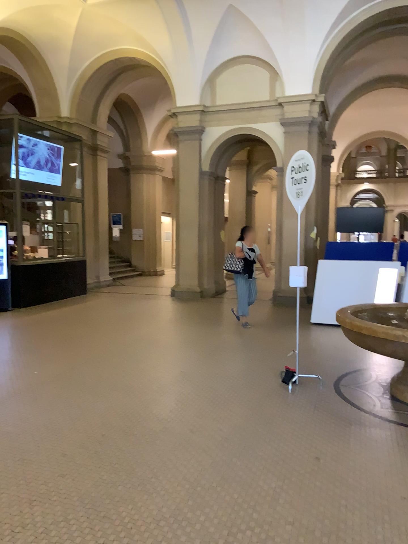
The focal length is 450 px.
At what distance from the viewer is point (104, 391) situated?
14.6 feet

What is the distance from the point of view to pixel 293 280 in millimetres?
4629

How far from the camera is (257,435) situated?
352 centimetres

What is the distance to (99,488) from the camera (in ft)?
9.16

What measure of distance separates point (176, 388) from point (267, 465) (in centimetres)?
162

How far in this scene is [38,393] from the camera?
4348 mm

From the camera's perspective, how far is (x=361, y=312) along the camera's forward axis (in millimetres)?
4367

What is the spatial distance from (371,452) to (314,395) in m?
1.07

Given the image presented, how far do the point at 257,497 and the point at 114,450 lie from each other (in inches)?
43.5

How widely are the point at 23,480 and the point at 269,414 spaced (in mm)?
2019

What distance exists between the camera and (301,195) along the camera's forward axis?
4.65 m

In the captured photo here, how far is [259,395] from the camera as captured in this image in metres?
4.36

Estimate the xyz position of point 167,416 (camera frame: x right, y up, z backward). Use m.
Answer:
(-0.30, -1.29, -3.87)

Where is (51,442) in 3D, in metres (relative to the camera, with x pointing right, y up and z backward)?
(-1.14, -1.32, -3.39)

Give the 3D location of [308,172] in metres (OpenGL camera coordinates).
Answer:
(1.07, 0.96, -4.60)

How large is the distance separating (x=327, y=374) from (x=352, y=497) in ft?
7.16

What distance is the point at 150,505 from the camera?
8.63 ft
